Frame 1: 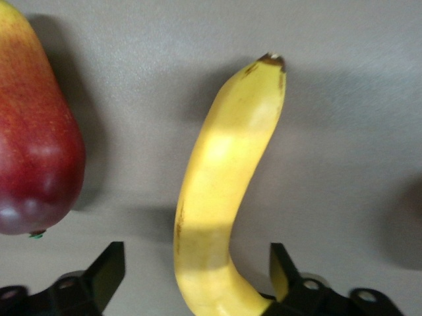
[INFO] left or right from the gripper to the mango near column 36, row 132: Left
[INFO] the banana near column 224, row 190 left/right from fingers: Right by 0.6 inches
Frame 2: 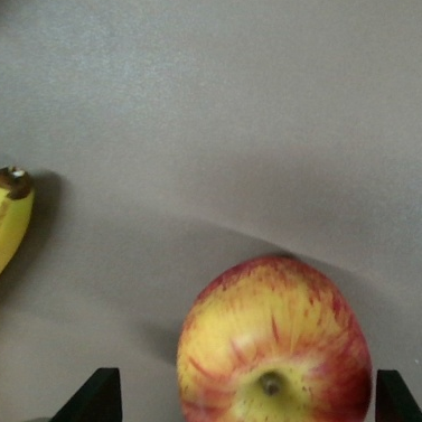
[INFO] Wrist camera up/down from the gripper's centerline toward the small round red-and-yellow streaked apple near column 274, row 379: Up
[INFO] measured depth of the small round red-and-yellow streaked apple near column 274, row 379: 5.5 inches
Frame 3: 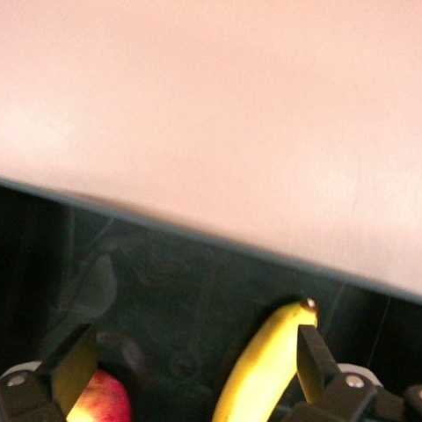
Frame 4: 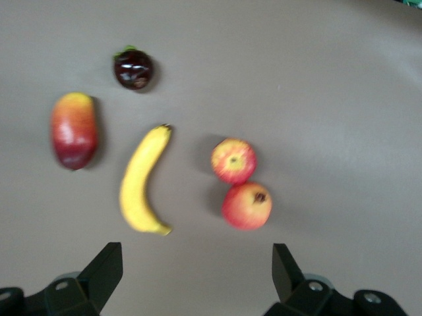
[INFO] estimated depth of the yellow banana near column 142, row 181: 16.2 inches
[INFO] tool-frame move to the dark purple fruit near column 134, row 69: Left by 4.2 inches, up by 7.0 inches and forward by 8.8 inches
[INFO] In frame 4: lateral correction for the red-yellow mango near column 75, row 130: Left by 7.7 inches
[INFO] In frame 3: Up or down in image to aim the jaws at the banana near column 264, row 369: Down
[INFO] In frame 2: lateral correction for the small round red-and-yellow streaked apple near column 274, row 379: Right by 0.4 inches
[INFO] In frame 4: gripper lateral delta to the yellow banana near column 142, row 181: Left by 4.1 inches
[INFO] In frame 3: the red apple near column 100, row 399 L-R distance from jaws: Left by 2.8 inches
